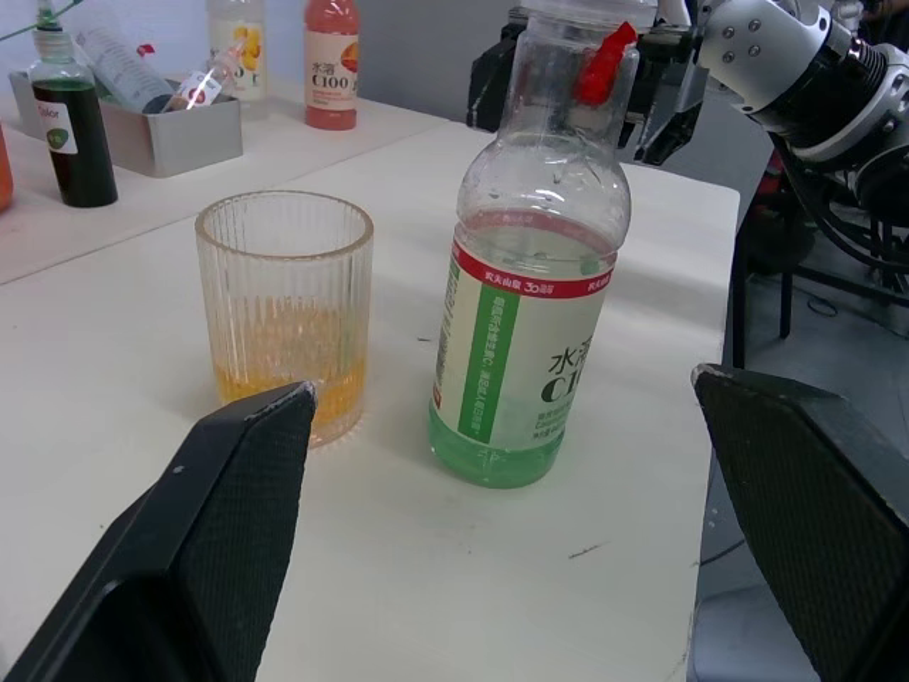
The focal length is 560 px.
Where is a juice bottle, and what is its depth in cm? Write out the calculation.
Location: (333, 20)
Endpoints: (306, 65), (357, 65)
Size in pixels = 357 - 306 = 51 px
Physical size: about 5.9 cm
Distance = focal length * physical size / size in pixels = 560 * 5.9 / 51 = 64.8 cm
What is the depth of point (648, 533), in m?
0.229
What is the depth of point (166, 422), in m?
0.249
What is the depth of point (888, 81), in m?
0.282
